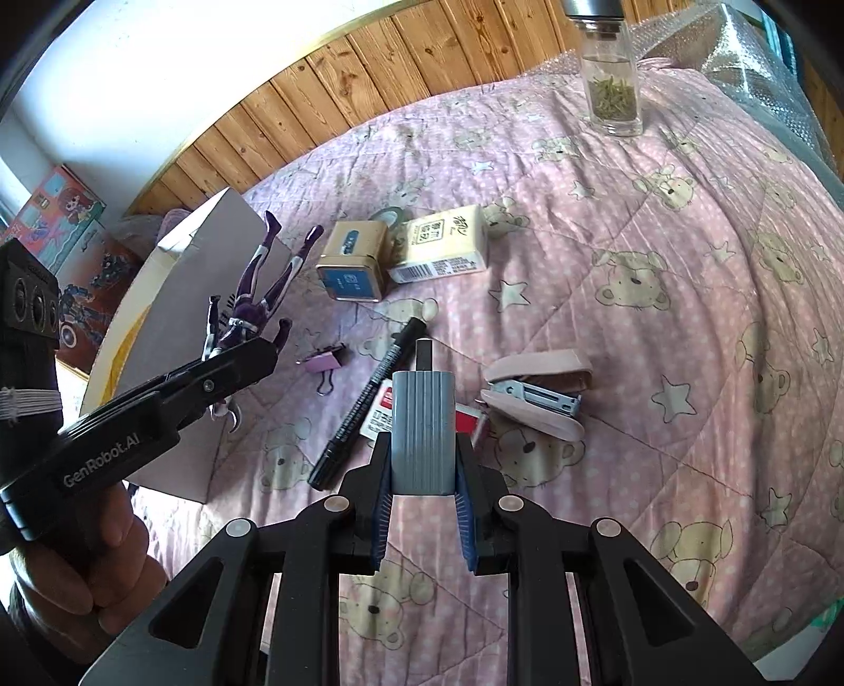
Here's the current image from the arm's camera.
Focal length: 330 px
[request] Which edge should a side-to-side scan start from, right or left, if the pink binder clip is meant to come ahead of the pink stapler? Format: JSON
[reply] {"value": "left"}
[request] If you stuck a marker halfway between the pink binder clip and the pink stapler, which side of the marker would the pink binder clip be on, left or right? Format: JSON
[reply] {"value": "left"}
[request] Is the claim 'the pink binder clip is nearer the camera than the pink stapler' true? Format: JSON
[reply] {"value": "no"}
